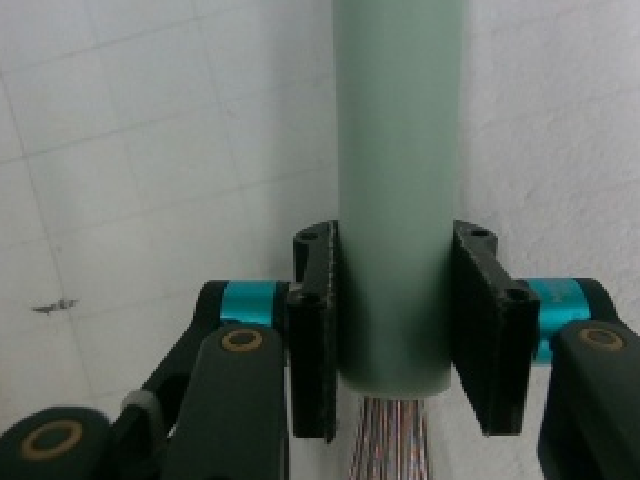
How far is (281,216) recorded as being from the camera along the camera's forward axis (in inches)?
4.33

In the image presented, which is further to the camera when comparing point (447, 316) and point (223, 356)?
point (447, 316)

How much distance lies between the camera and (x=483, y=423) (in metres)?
0.07

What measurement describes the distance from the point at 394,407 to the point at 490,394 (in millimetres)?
27

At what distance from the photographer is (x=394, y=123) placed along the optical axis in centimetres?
7.8

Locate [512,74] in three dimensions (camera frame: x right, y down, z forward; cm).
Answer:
(4.2, -3.6, 10.3)

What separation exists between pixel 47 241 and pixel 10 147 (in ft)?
0.08

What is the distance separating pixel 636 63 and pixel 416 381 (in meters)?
0.08

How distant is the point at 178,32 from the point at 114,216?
0.04m

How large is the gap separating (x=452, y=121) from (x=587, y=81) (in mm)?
44

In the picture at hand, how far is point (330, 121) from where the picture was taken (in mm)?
107

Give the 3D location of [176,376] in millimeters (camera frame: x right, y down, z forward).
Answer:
(-20, 19, 69)

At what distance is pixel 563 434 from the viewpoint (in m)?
0.06

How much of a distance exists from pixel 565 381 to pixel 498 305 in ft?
0.04

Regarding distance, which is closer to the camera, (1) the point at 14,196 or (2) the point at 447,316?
(2) the point at 447,316

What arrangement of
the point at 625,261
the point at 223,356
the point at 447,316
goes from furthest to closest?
the point at 625,261 → the point at 447,316 → the point at 223,356

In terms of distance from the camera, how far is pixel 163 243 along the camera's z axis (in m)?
0.11

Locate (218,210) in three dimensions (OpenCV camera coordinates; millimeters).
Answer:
(-23, -7, 111)

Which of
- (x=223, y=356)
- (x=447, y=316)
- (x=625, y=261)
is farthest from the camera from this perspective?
(x=625, y=261)

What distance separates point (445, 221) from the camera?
0.269ft

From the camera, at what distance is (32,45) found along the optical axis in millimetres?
112

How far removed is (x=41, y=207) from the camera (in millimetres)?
115

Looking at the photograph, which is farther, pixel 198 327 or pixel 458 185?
pixel 458 185
